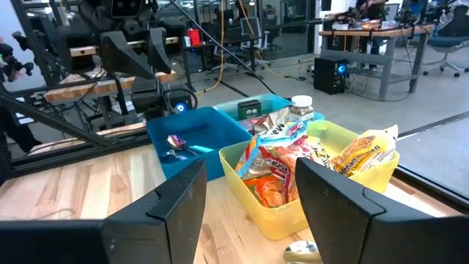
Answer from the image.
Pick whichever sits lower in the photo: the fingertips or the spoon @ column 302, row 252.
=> The spoon @ column 302, row 252 is lower in the photo.
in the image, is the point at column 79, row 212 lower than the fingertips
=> Yes.
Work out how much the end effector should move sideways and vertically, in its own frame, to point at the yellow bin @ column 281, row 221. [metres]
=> In gripper coordinates, pointing the fingers straight at the yellow bin @ column 281, row 221 calls for a shift of 0.053 metres to the right and 0.167 metres down.
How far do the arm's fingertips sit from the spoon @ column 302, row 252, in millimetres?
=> Roughly 234 millimetres.
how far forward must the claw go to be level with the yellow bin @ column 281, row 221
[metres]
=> Looks like 0.156 metres.
